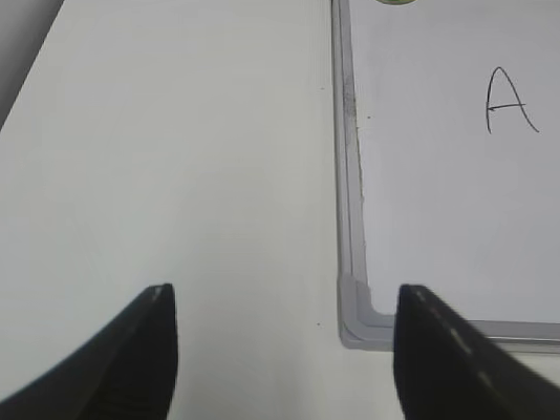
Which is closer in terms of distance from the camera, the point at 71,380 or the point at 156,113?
the point at 71,380

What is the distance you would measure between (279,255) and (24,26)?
0.394 meters

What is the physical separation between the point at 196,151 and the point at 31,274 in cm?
15.9

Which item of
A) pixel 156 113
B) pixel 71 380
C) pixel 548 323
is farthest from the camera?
pixel 156 113

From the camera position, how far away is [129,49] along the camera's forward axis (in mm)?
519

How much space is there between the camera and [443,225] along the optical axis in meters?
0.389

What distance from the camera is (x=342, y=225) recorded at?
39.1 cm

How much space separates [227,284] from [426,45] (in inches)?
12.09

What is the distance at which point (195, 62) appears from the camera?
0.505 metres

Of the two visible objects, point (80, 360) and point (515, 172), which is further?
point (515, 172)

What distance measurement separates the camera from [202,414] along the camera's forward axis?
32.3 centimetres

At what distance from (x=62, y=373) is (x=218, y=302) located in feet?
0.933

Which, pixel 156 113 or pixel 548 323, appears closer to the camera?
pixel 548 323

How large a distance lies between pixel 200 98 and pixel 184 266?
0.175m

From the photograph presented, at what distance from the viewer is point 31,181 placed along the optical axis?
1.405 ft

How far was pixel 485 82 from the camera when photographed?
0.470 m

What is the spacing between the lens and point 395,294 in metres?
0.360

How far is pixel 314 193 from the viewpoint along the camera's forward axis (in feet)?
1.353

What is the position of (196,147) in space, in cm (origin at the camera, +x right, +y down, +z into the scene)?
(-7.2, -5.4, 44.4)

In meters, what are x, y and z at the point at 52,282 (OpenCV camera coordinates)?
(-0.165, 0.053, 0.375)

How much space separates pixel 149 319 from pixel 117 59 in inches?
18.42

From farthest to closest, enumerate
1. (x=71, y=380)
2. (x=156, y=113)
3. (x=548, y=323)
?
(x=156, y=113), (x=548, y=323), (x=71, y=380)

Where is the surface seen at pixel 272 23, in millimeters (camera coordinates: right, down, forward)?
(-8, -196, 535)
